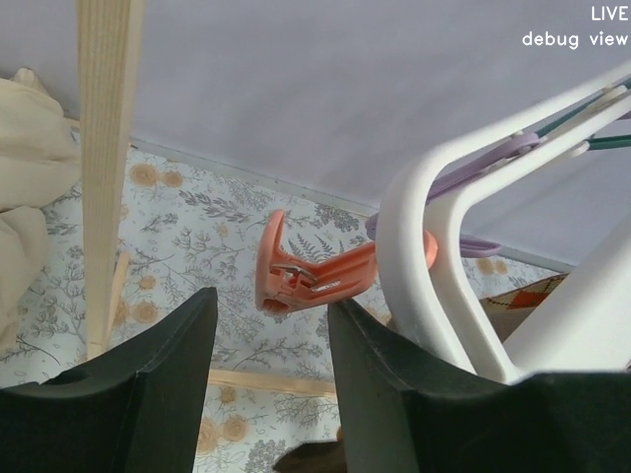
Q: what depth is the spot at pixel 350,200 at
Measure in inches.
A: 28.9 inches
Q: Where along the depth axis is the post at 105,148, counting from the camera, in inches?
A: 4.9 inches
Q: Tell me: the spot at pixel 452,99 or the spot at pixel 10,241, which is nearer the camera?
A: the spot at pixel 10,241
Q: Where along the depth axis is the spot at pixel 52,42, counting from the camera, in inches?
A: 18.7 inches
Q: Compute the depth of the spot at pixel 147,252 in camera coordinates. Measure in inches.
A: 21.2 inches
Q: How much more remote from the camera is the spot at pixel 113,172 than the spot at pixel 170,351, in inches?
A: 1.9 inches
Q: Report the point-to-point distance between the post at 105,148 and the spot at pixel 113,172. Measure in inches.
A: 0.4 inches
